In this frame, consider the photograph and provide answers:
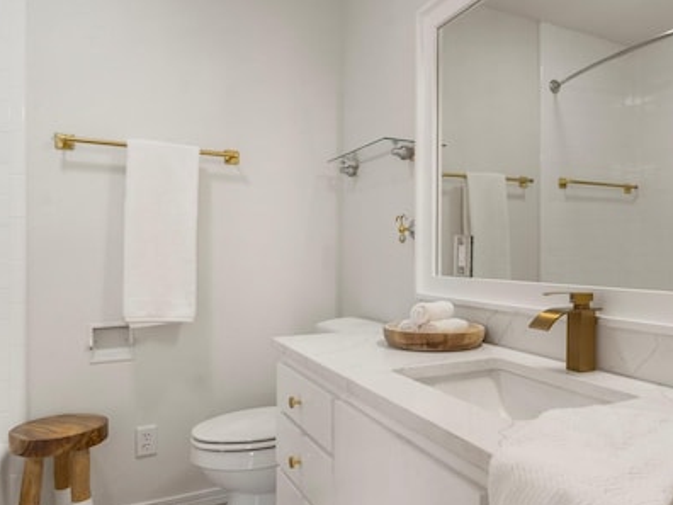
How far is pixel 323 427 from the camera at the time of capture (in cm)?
121

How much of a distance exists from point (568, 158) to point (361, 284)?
1215mm

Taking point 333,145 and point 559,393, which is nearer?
point 559,393

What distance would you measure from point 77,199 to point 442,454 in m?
1.87

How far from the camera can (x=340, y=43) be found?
253cm

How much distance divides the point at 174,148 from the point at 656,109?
1.77 metres

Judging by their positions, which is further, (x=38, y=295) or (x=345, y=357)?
(x=38, y=295)

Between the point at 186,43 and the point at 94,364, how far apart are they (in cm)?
137

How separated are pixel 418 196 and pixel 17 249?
57.9 inches

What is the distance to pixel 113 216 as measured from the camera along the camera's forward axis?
7.21ft

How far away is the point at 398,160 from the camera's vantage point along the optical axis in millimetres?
1974

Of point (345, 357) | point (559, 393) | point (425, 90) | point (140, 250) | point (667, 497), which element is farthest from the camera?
point (140, 250)

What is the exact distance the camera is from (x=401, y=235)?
1.92 metres

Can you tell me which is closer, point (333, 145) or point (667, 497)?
point (667, 497)

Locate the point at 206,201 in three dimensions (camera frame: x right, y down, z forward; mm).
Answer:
(-541, -220, 2311)

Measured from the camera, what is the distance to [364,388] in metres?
1.02

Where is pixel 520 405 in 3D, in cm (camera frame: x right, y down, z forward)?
(44, 37, 116)

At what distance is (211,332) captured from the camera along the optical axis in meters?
2.31

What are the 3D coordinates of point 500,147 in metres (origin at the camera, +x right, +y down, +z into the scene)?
(0.51, -0.33, 1.52)

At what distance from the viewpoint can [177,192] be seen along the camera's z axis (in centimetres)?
218

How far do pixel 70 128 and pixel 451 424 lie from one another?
1953 mm

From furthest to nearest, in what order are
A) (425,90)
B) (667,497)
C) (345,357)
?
(425,90) > (345,357) > (667,497)

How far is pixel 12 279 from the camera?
80.6 inches
